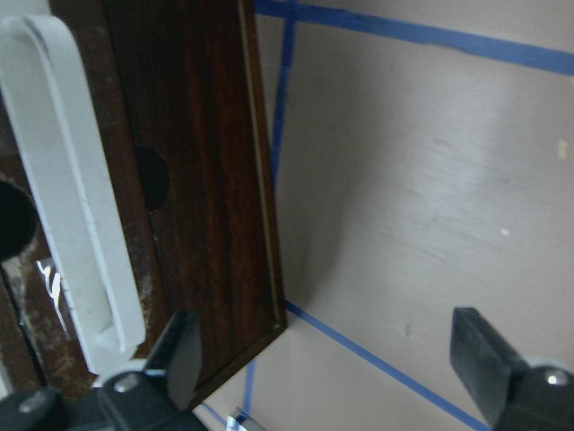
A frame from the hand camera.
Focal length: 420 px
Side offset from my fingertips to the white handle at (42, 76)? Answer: Left by 11.7 centimetres
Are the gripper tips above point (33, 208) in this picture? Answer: No
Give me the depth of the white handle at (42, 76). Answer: Roughly 17.5 centimetres
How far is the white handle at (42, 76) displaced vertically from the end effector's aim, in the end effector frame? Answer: Up by 9.1 centimetres
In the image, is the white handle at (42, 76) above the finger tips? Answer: Yes
